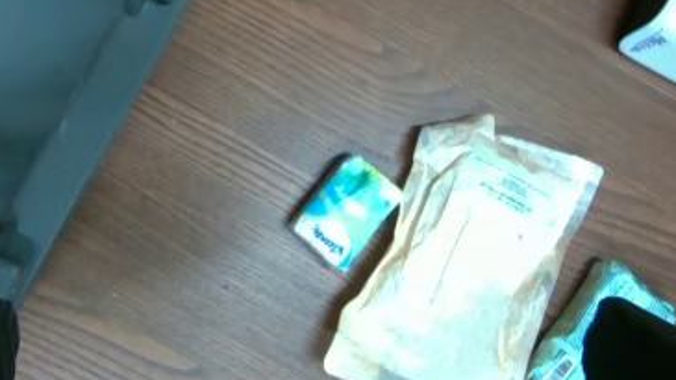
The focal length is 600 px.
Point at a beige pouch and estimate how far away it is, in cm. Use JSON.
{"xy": [441, 321], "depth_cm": 43.6}
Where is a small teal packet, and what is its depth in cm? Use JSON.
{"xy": [354, 201], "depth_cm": 44.0}
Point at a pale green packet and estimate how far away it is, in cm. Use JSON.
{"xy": [556, 367], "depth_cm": 45.6}
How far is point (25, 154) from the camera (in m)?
0.42
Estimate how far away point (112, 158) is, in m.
0.45
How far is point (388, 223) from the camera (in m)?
0.46
